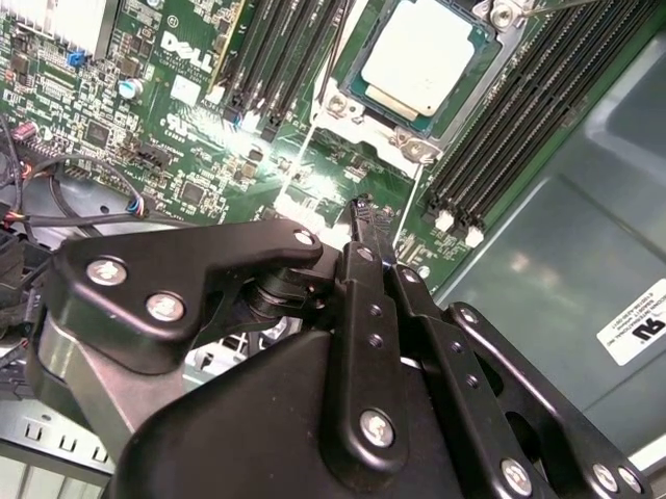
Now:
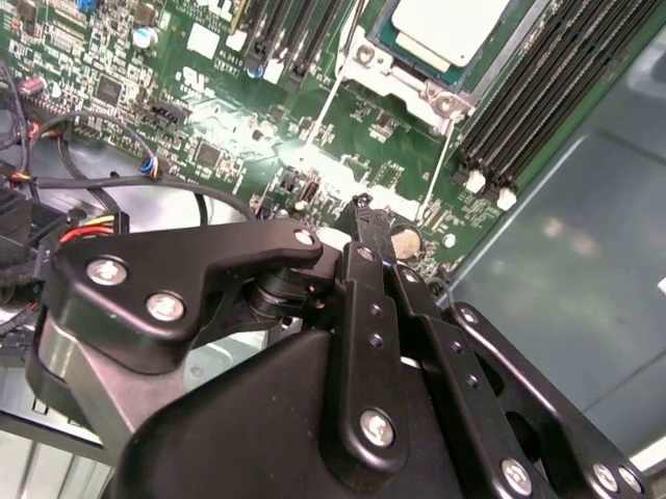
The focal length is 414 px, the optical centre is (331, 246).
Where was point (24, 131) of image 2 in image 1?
[17, 173]
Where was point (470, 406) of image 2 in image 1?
on the gripper
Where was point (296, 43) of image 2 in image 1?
[272, 93]
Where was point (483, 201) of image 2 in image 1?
[453, 237]
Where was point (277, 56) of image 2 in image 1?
[254, 107]
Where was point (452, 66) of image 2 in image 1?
[419, 115]
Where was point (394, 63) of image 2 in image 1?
[366, 112]
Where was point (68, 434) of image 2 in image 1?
[60, 457]
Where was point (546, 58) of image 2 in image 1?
[509, 107]
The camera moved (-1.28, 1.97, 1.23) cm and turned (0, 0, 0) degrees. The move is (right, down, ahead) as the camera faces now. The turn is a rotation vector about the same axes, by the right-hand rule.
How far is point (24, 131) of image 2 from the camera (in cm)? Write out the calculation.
Match in image 1: (17, 173)
Lens distortion: small
With the camera's turn undone = (17, 173) rotated by (0, 0, 0) degrees = (17, 173)
Disparity in y = 173 - 131 = 42 px
Pixels from centre = 173 - 246 = -73 px
Depth = (focal length · move down - pixels from centre · move ahead) / disparity = (414 · 1.97 - (-73) · 1.23) / 42 = (815.58 - (-89.79)) / 42 = 905.37 / 42 = 21.6 cm
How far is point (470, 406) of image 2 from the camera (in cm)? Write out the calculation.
Match in image 1: it moves with the camera, so can't triangulate
Depth by eye ≈ 7.8 cm
